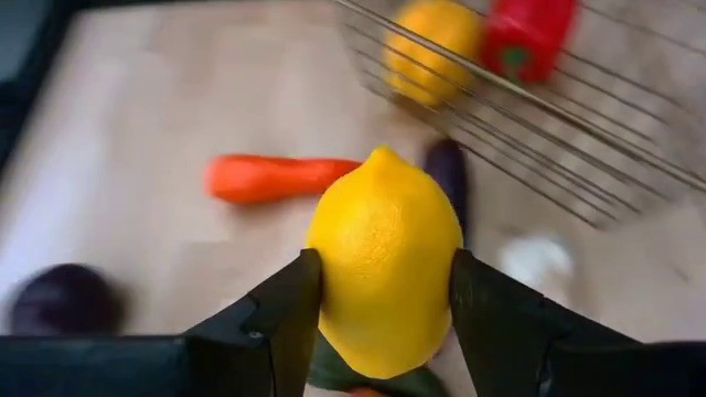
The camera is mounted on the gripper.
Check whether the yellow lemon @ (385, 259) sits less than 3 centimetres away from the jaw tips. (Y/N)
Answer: Y
